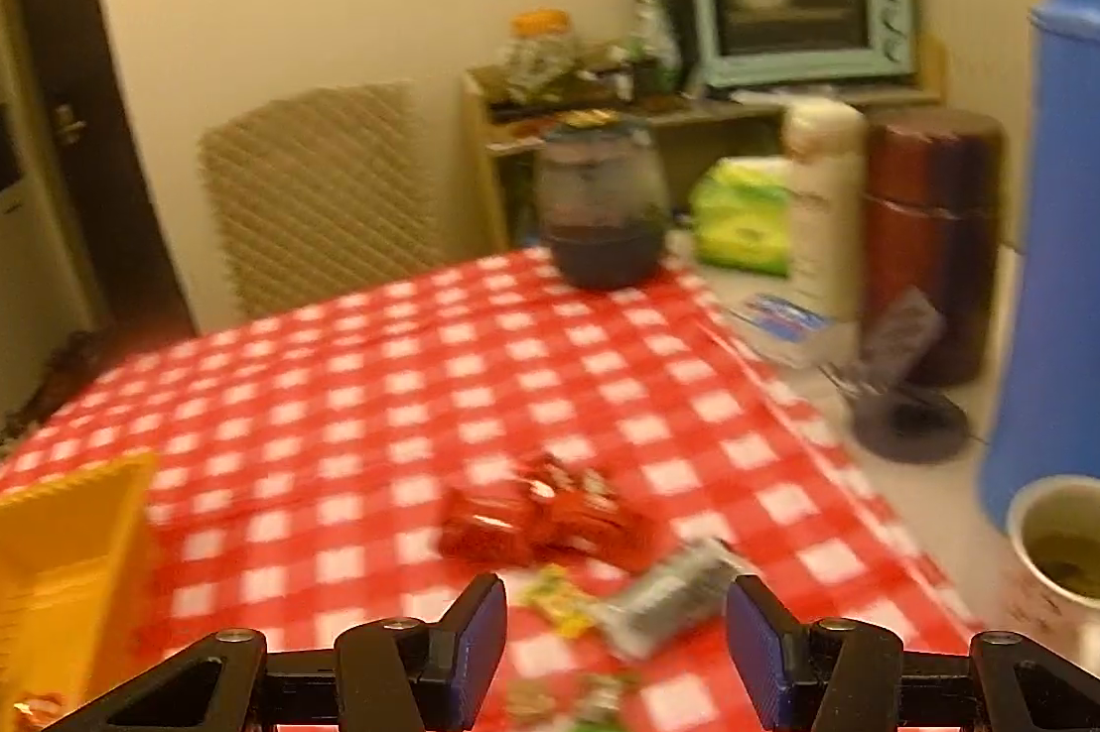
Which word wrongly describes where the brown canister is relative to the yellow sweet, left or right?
left
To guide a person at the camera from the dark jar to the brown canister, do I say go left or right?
right
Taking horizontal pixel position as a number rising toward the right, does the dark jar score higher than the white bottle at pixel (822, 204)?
no
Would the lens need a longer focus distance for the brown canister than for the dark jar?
no
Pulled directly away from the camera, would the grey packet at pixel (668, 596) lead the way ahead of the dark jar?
no
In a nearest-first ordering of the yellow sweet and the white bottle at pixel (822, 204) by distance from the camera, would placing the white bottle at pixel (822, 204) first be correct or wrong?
wrong
